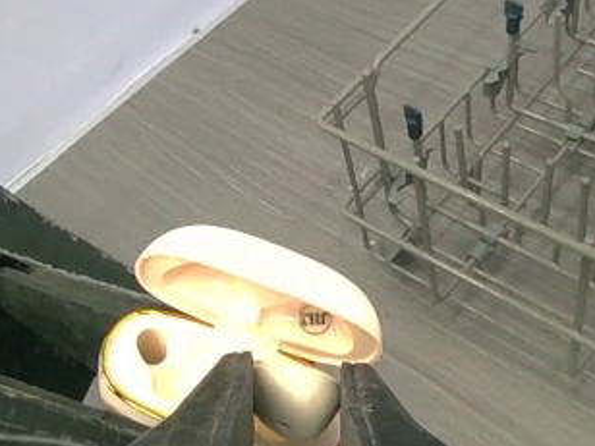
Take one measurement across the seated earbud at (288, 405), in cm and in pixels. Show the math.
Real span ≈ 1.4 cm
Edges: (278, 431), (305, 365)
Apparent span = sqrt((305 - 278)^2 + (431 - 365)^2) = 71 px
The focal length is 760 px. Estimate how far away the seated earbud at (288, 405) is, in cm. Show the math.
Depth = focal length * real span / apparent span = 760 * 1.4 / 71 = 15.0 cm
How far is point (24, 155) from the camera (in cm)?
70.6
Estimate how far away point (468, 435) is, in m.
0.439
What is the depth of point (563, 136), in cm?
53.9
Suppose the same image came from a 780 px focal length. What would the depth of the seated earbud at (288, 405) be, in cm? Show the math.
Depth = focal length * real span / apparent span = 780 * 1.4 / 71 = 15.4 cm
